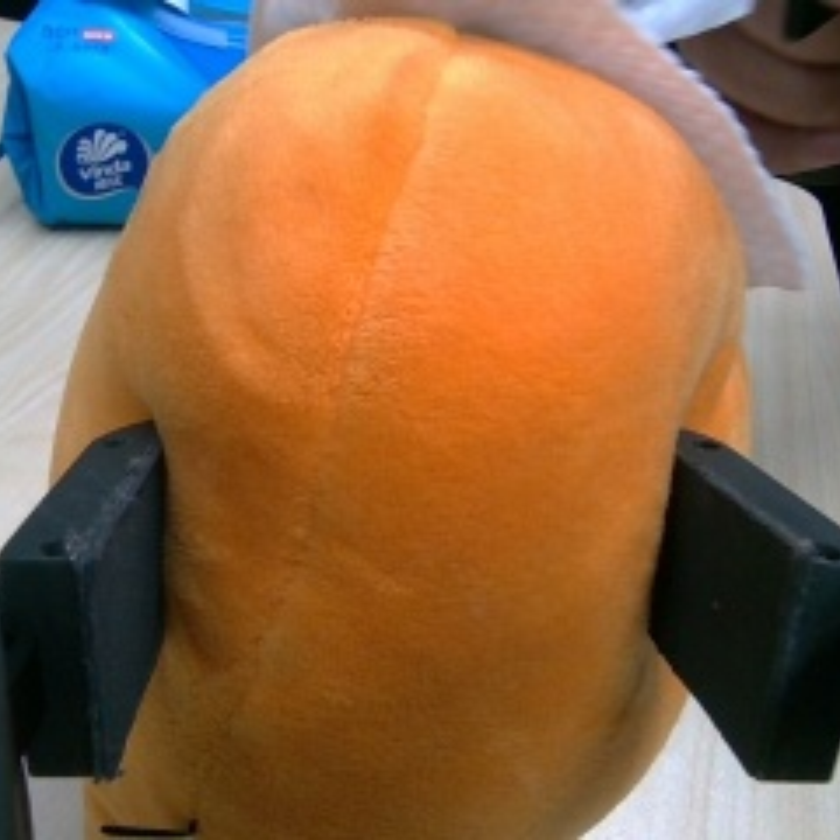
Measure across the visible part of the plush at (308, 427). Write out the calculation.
True span ≈ 9.4 cm
Edge pixels: (57, 427), (743, 427)
Apparent span = 743 - 57 = 686 px
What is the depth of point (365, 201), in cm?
7.3
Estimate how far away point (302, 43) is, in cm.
8.2
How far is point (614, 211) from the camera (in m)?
0.075
